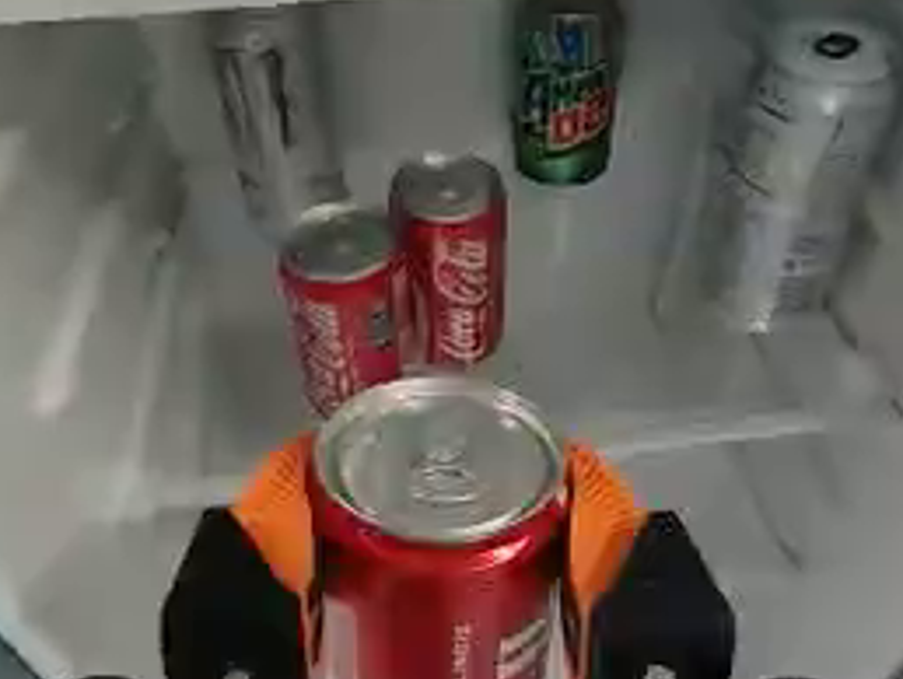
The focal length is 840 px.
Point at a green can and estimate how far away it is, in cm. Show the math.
Position in the image: (565, 89)
Opposite edges: (513, 83), (618, 87)
Apparent size = √((618 - 513)² + (87 - 83)²) = 105 px
Physical size ≈ 6.5 cm
Distance from the camera = focal length · physical size / apparent size = 840 · 6.5 / 105 = 52.0 cm
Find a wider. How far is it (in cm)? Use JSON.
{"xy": [810, 169], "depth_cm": 38.6}
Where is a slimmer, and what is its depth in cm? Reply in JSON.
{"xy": [274, 120], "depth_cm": 47.0}
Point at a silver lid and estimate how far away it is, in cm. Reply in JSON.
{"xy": [442, 463], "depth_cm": 17.2}
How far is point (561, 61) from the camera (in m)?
0.497
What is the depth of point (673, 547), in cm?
15.3
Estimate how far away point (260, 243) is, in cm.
60.5
